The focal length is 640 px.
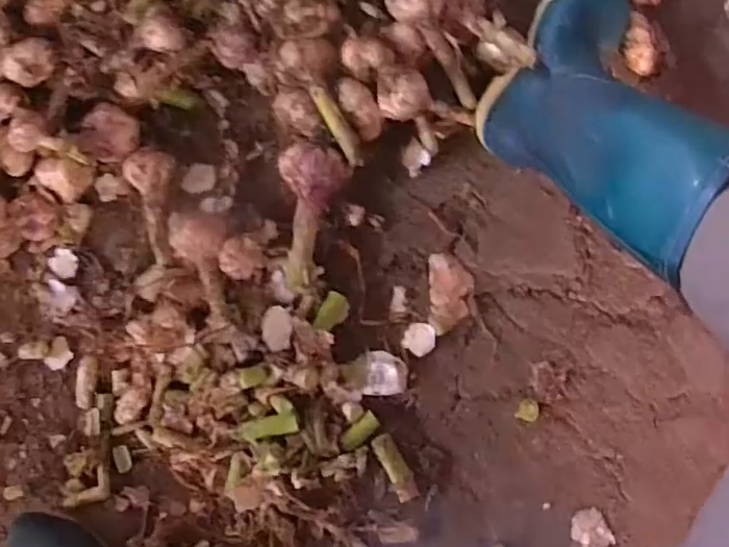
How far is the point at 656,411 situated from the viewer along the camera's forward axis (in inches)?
22.81

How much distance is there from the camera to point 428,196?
0.626 meters

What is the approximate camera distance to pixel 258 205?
2.059 feet

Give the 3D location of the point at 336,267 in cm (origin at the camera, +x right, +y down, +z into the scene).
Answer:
(-2.7, -0.5, 61.5)

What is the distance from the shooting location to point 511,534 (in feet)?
1.830

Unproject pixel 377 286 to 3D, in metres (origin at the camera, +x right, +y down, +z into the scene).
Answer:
(0.012, 0.012, 0.618)

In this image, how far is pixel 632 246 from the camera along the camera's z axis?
1.514ft

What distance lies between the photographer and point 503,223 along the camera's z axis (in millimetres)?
620

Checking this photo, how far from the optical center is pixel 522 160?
1.915 feet

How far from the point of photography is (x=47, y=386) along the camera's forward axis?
2.004ft

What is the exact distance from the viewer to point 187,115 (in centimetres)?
65.5

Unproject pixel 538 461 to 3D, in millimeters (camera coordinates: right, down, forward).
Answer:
(169, 163, 572)
